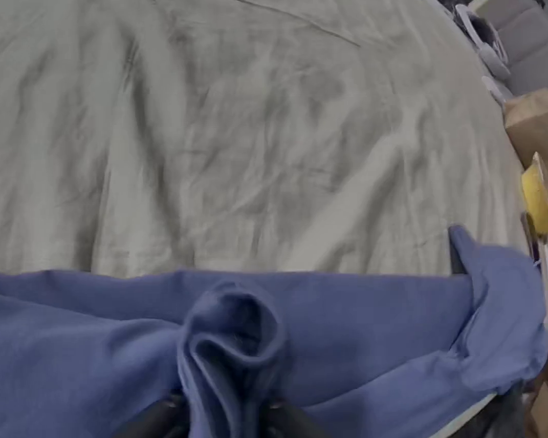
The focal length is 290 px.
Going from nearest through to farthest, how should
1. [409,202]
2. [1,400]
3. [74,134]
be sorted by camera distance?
[1,400]
[74,134]
[409,202]

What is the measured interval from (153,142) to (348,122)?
139 mm

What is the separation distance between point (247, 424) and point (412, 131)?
0.27m

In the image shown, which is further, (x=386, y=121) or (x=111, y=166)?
(x=386, y=121)

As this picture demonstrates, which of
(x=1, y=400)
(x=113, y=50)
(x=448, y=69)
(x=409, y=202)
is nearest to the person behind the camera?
(x=1, y=400)

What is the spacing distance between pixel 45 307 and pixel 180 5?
0.706 feet

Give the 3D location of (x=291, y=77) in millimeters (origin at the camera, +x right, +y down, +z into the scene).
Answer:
(15, -100, 192)

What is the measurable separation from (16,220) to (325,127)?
0.18 meters

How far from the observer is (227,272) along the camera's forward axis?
12.2cm

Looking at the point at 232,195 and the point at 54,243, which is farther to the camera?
the point at 232,195

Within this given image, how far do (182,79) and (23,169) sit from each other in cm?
9.7

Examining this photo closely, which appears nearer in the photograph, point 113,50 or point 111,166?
point 111,166

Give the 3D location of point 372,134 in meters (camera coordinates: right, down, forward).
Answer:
(0.077, -0.065, 0.214)

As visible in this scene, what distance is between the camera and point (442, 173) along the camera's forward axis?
0.26 m

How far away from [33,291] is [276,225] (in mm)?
116

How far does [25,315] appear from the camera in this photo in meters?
0.08

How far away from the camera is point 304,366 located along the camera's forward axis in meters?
0.13

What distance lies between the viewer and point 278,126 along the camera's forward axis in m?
0.17

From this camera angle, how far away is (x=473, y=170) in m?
0.31

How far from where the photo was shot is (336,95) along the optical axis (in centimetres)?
20.9

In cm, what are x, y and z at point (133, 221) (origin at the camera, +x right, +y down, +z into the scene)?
(-5.9, 0.0, 11.2)

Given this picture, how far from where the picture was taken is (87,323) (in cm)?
9.2

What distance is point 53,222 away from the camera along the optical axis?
3.75 inches
